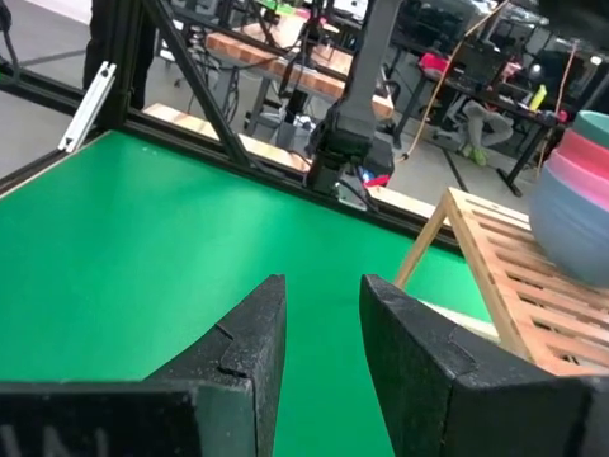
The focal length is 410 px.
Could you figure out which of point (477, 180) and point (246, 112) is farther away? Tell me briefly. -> Point (477, 180) is further.
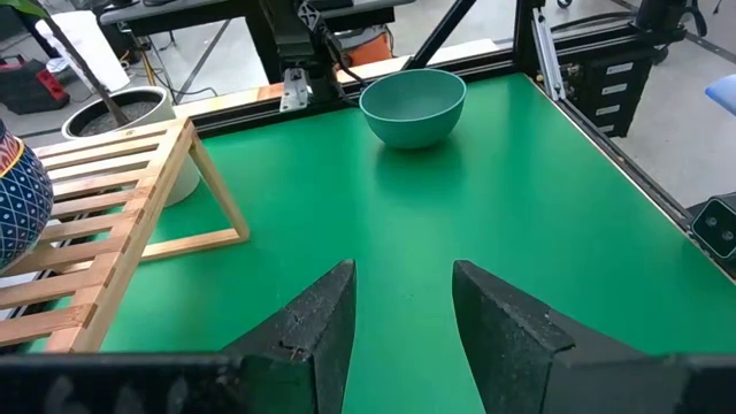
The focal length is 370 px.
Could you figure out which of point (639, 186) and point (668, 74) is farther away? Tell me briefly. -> Point (668, 74) is further.
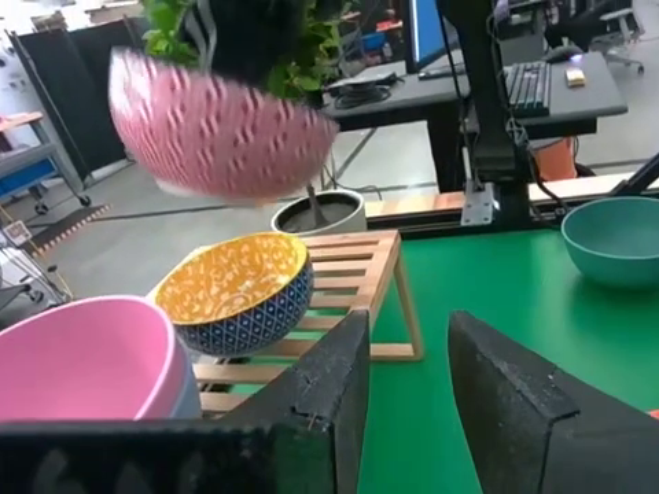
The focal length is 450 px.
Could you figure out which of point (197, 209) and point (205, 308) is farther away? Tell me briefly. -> Point (197, 209) is further.
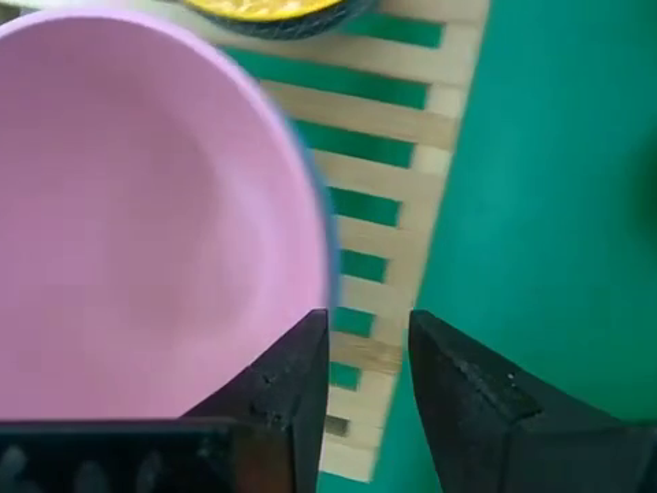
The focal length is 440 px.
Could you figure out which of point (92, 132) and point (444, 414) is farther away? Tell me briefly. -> Point (92, 132) is further.
